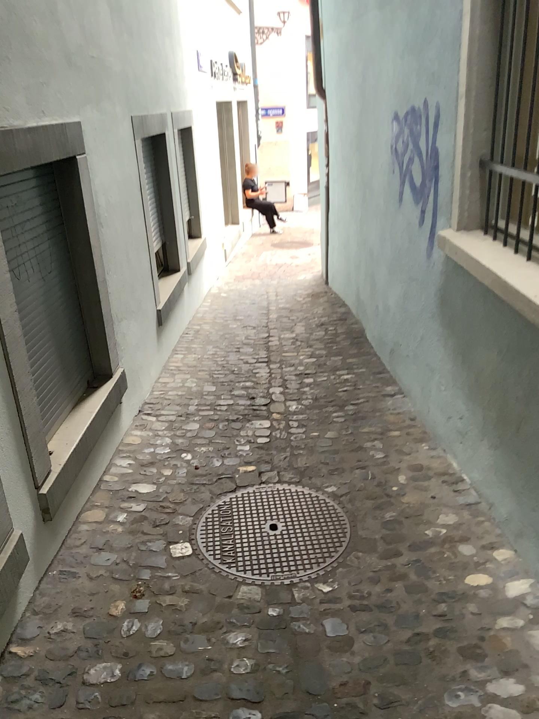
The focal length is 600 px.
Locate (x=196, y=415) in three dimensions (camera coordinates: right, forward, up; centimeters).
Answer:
(-45, 372, -40)

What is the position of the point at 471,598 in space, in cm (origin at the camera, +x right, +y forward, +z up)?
(73, 214, -88)

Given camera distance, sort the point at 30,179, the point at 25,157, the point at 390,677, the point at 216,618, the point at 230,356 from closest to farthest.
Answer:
the point at 390,677
the point at 216,618
the point at 25,157
the point at 30,179
the point at 230,356

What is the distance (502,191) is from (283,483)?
5.69 feet

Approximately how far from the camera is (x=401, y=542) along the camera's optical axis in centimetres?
248

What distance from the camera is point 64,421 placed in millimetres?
2748

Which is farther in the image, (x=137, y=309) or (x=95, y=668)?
(x=137, y=309)

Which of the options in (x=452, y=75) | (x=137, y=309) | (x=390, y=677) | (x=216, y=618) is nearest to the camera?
(x=390, y=677)

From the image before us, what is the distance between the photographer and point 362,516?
8.81 ft

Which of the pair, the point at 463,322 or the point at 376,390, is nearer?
the point at 463,322

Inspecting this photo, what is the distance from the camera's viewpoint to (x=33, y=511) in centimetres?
218

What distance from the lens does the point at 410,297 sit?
3.73 meters

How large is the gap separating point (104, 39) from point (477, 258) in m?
2.41

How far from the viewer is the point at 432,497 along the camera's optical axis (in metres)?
2.75

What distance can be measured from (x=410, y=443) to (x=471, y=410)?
54 cm

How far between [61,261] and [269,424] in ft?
4.98

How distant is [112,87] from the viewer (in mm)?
3424

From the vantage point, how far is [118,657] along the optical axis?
197 centimetres

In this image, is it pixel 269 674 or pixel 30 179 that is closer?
pixel 269 674

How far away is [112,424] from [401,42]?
2.79 m

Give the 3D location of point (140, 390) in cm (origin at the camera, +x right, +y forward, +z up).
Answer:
(-84, 392, -25)

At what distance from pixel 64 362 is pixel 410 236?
7.13ft

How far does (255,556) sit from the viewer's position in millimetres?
2475
